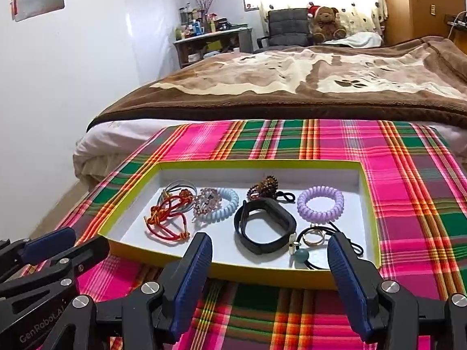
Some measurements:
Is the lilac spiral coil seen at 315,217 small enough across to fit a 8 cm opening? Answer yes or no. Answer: Yes.
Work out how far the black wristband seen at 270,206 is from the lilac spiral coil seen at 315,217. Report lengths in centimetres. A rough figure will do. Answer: Estimated: 5 cm.
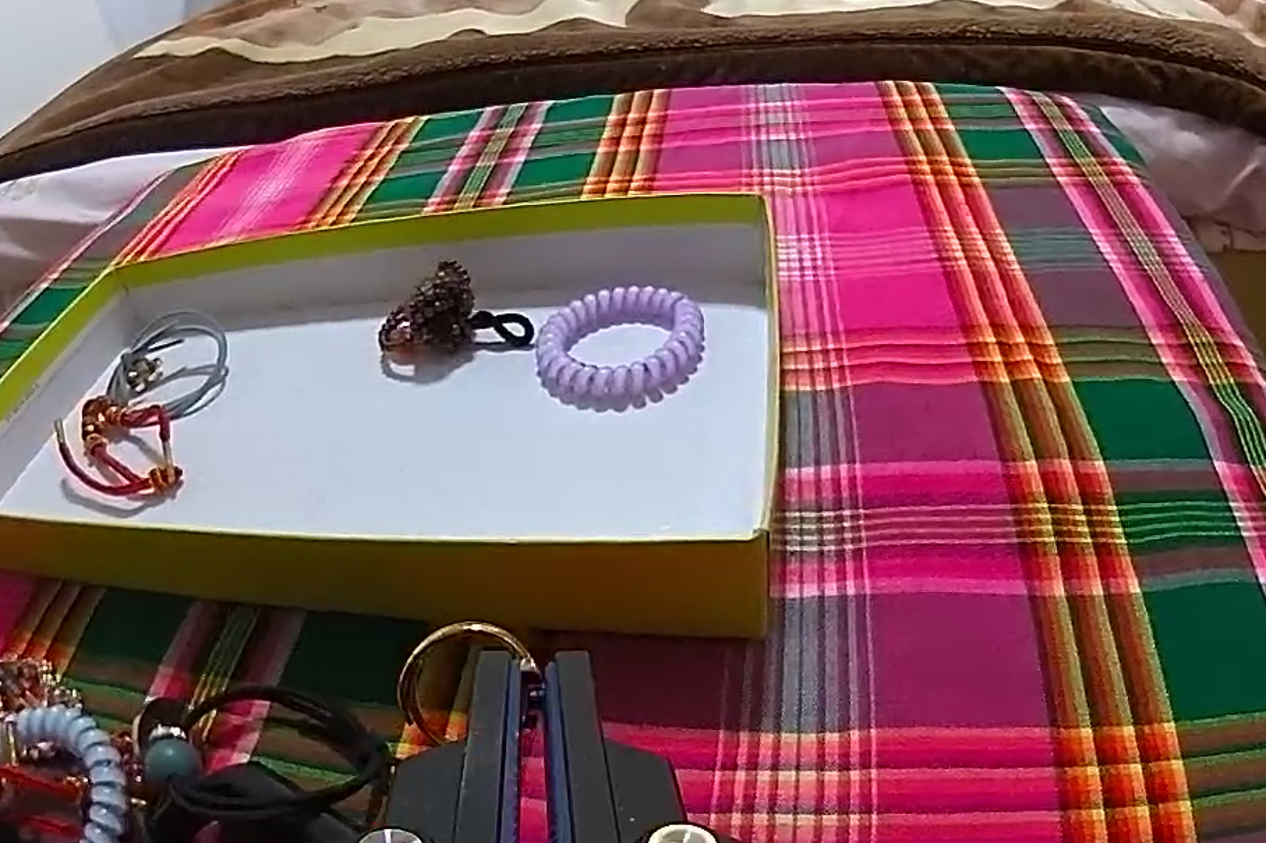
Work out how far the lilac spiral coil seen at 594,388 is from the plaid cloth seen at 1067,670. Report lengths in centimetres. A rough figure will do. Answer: Estimated: 15 cm.
